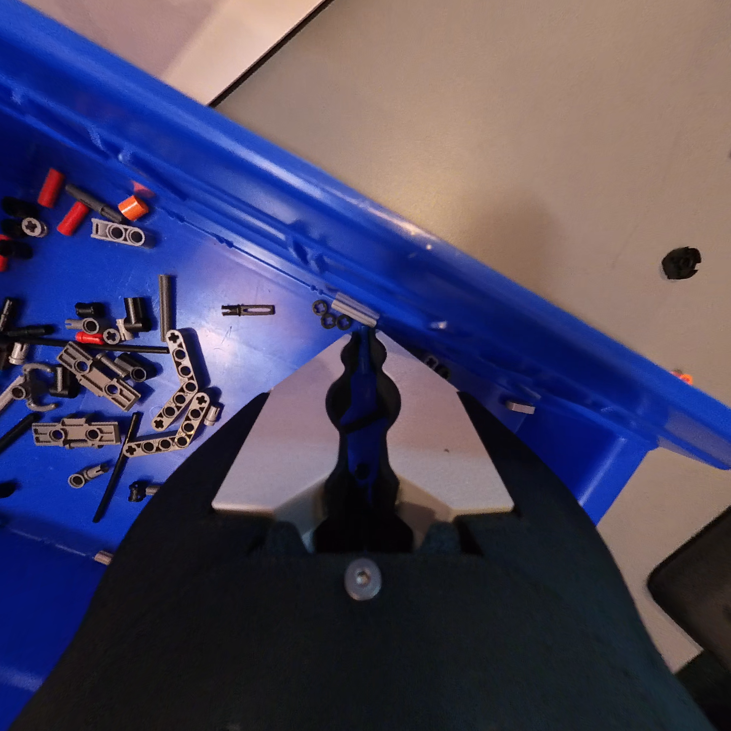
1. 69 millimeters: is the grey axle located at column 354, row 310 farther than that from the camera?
Yes
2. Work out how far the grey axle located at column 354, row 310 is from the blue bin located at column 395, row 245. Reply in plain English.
~91 millimeters
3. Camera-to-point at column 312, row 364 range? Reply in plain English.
Around 108 millimeters.
